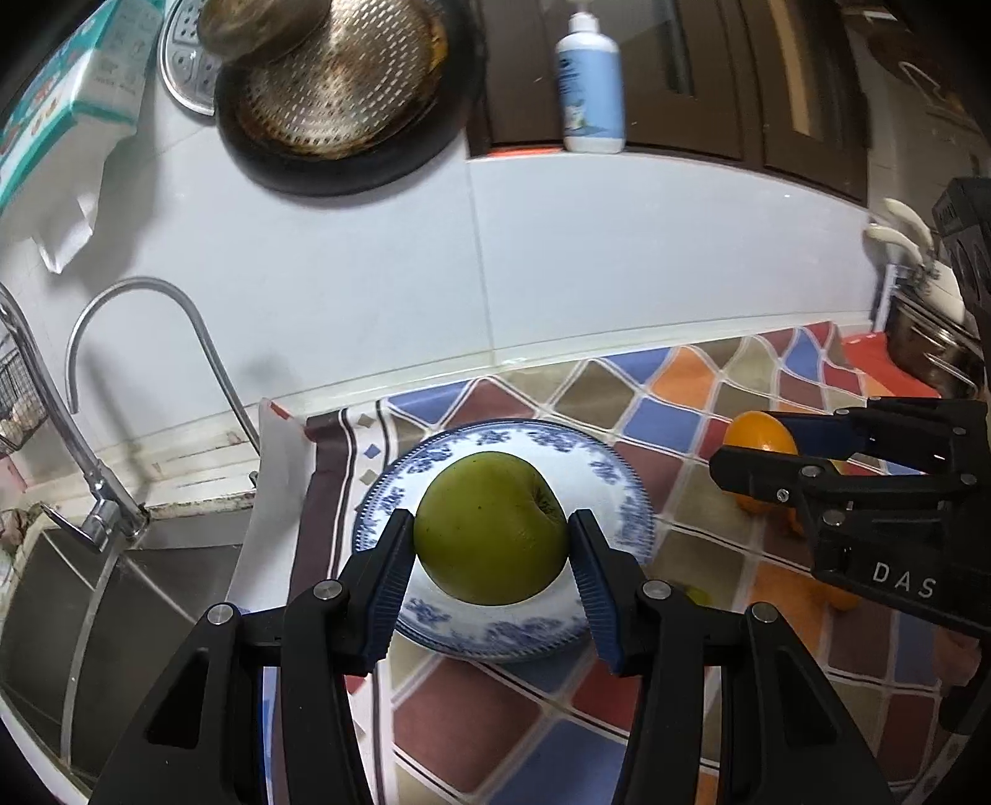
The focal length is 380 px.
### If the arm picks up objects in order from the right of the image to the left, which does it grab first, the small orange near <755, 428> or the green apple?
the small orange

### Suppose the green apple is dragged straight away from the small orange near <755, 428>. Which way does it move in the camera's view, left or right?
left

